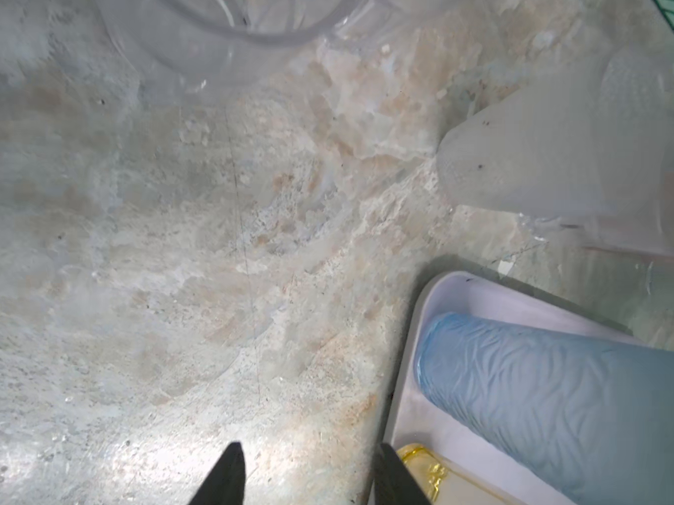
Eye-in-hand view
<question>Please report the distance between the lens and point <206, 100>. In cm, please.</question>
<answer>16.5 cm or so.</answer>
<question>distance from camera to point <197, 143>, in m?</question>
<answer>0.163 m.</answer>
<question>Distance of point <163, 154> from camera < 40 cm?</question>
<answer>yes</answer>
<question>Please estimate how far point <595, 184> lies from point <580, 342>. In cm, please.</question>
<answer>7.3 cm or so.</answer>
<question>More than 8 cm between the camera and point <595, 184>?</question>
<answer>yes</answer>
